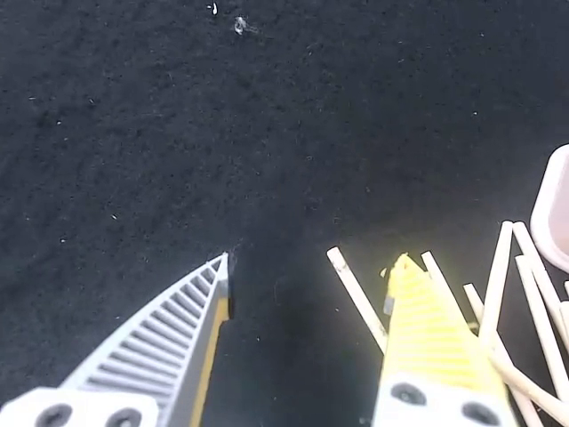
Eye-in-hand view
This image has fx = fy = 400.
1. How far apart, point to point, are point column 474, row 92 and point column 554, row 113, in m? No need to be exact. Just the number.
0.05
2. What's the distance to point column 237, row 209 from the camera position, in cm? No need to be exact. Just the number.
18
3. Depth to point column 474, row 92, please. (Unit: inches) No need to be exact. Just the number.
9
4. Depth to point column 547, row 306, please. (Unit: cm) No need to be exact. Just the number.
18
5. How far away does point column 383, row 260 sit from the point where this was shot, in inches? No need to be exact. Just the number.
7
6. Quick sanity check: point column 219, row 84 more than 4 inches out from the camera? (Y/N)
Y.
